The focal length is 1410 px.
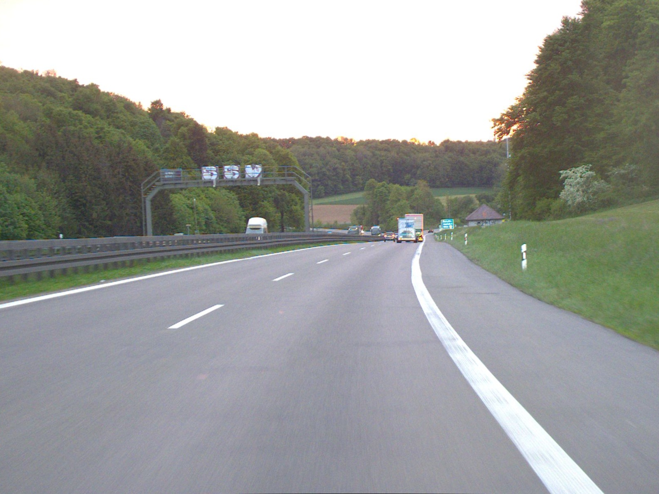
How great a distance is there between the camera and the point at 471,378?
14.4 meters

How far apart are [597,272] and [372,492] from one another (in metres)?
23.6

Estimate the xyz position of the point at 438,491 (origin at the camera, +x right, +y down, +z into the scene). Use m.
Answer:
(0.64, 1.43, 8.30)

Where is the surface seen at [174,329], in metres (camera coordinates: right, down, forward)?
(-2.27, 1.20, 20.70)

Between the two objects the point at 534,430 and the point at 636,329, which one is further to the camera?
the point at 636,329

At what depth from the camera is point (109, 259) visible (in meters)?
39.1

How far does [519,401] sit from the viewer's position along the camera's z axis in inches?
494

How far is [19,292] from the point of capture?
29.1 meters

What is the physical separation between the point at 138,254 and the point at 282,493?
35.6 m

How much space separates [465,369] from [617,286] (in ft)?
37.6

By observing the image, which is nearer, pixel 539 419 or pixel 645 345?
pixel 539 419

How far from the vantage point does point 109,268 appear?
1611 inches

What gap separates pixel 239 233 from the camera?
6681 cm

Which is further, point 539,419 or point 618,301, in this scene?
point 618,301

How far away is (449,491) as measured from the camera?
826 centimetres

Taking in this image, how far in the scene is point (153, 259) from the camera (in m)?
47.6

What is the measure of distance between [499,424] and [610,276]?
17.4 metres

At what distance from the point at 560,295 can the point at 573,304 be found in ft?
9.30

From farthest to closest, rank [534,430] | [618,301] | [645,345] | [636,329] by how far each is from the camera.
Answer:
1. [618,301]
2. [636,329]
3. [645,345]
4. [534,430]

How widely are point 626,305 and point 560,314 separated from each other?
1.90 metres

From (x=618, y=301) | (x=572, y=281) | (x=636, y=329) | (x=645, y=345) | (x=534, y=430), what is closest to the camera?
(x=534, y=430)

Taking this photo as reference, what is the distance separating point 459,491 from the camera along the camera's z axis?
27.1ft

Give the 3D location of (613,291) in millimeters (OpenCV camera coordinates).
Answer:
(5116, 790, 25318)
